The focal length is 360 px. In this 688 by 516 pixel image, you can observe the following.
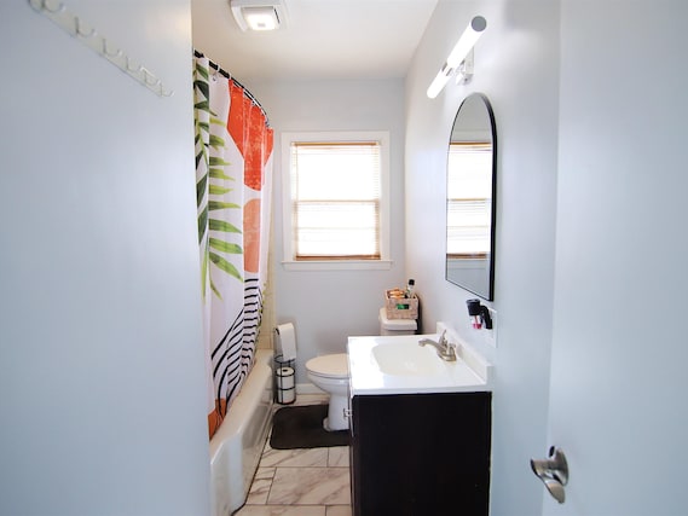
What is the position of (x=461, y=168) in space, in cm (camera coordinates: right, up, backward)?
(51, 39, -159)

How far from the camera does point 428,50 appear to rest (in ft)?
7.12

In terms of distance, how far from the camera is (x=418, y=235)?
2473 millimetres

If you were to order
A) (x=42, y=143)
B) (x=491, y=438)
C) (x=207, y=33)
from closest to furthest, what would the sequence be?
(x=42, y=143) → (x=491, y=438) → (x=207, y=33)

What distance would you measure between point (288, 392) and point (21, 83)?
281cm

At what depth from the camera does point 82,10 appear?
2.20ft

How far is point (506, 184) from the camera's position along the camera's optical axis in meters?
1.22

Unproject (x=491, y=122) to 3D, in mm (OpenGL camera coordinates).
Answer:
(520, 478, -1275)

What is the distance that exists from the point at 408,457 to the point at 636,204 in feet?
4.03

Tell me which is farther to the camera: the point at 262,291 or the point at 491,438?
the point at 262,291

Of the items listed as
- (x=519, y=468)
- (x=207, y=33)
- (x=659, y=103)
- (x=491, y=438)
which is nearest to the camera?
(x=659, y=103)

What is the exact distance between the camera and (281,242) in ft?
10.1

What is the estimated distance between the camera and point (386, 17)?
2.12 m

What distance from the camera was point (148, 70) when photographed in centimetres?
90

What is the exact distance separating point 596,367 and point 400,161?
2.69 metres

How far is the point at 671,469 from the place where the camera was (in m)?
0.43

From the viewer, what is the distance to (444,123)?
1851mm

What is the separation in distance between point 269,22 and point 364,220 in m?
1.58

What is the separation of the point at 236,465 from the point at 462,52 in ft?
6.81

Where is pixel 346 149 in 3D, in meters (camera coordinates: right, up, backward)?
(0.02, 0.93, -3.06)

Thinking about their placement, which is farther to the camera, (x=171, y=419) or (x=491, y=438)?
(x=491, y=438)

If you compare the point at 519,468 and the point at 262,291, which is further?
the point at 262,291

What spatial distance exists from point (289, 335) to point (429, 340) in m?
1.46
